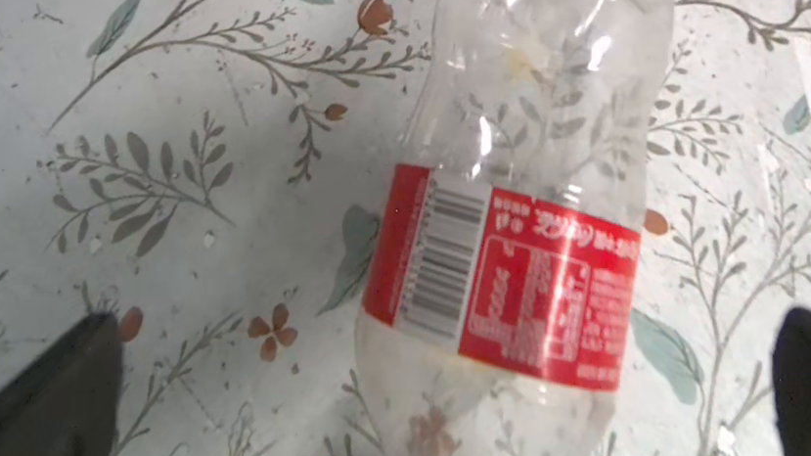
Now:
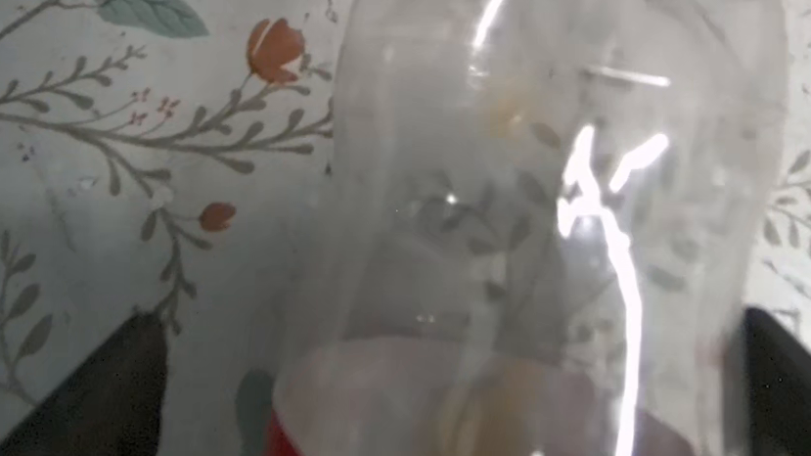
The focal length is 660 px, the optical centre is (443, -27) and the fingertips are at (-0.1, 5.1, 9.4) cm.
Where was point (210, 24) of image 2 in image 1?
out of view
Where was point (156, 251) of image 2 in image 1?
[297, 130]
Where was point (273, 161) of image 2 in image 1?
[371, 82]
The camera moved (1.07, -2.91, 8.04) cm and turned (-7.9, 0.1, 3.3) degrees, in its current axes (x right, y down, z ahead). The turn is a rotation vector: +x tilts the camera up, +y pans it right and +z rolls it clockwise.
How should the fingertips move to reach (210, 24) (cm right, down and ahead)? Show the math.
In image 1: out of view, so can't triangulate
Estimated depth ≈ 13.1 cm
Right of the camera = (x − centre x) × depth ÷ focal length = (210 − 443) × 13.1 ÷ 660 = -4.6 cm
Down from the camera = (y − centre y) × depth ÷ focal length = (24 − (-27)) × 13.1 ÷ 660 = 1.0 cm
Offset = (right, down, depth) − fingertips = (-4.6, 1.0, 13.1) − (-0.1, 5.1, 9.4) = (-4.5, -4.1, 3.7) cm
If I closed now, would that point be between the fingertips? no
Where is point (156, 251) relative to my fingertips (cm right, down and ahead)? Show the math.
In image 1: (297, 130)
Lens distortion: small
Without the rotation = (297, 130) rotated by (7.9, -0.1, -3.3) degrees = (306, 44)
Shift in y = 44 − 251 = -207 px
Pixels from centre = 44 − (-27) = 71 px
Depth = (focal length × move down − pixels from centre × move ahead) ÷ shift = (660 × (-2.91) − 71 × 8.04) ÷ (-207) = (-1920.6 − 570.84) ÷ (-207) = -2491.44 ÷ (-207) = 12.0 cm
Right of the camera ≈ -5.2 cm
Down from the camera ≈ 4.7 cm
Offset = (right, down, depth) − fingertips = (-5.2, 4.7, 12.0) − (-0.1, 5.1, 9.4) = (-5.1, -0.4, 2.6) cm
If I closed now, would that point be between the fingertips? no
